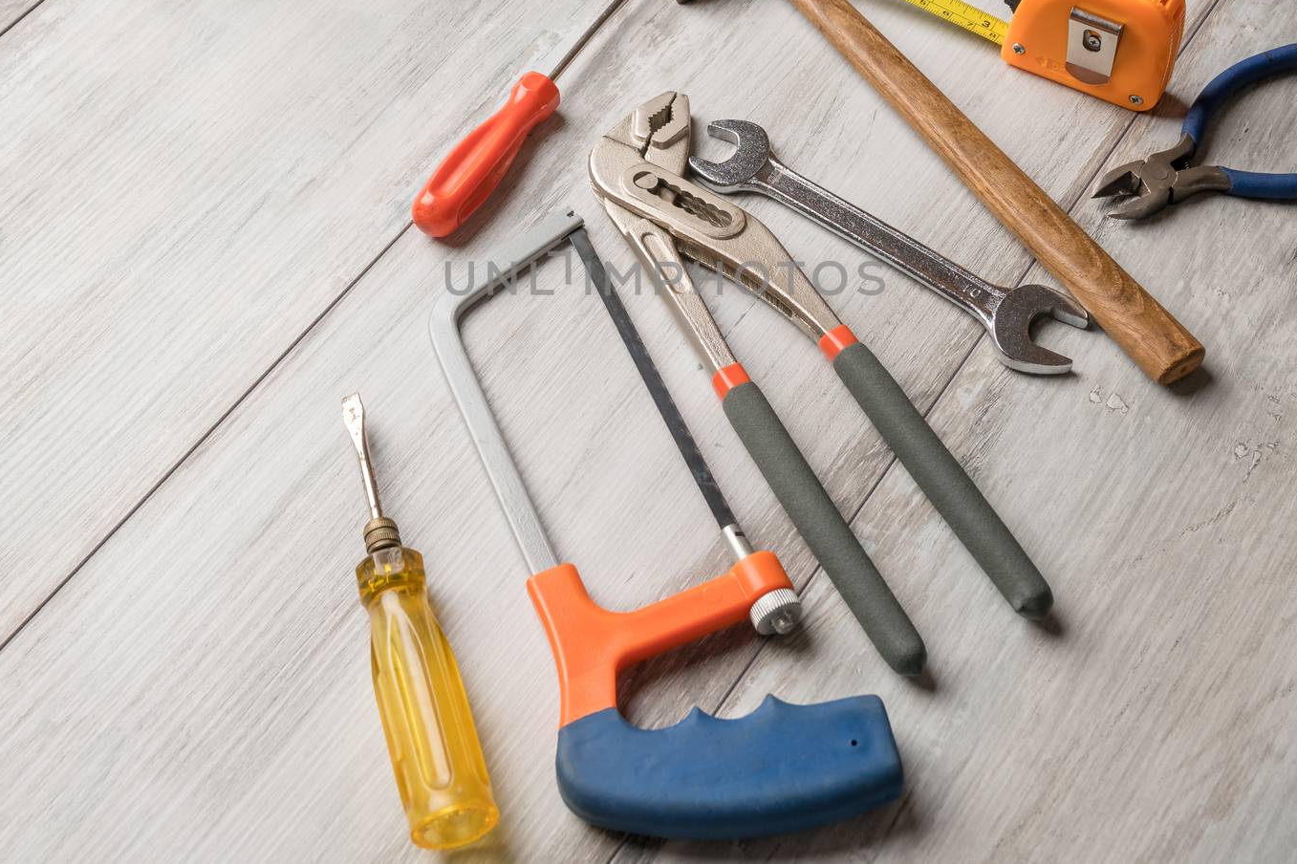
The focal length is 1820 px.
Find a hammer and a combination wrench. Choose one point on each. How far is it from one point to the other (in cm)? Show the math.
Hammer: pixel (948, 130), depth: about 70.6 cm
Combination wrench: pixel (896, 248), depth: about 68.8 cm
Difference across the image: about 5.1 cm
Depth difference = 70.6 - 68.8 = 1.8 cm
Distance = sqrt(difference across the image^2 + depth difference^2) = sqrt(5.1^2 + 1.8^2) = 5.4 cm
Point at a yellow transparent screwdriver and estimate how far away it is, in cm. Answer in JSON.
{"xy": [417, 680], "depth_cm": 59.2}
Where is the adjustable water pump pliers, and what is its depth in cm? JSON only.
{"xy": [772, 272], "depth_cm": 67.7}
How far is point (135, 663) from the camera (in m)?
0.629
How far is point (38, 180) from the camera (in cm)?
75.2
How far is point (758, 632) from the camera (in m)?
0.615
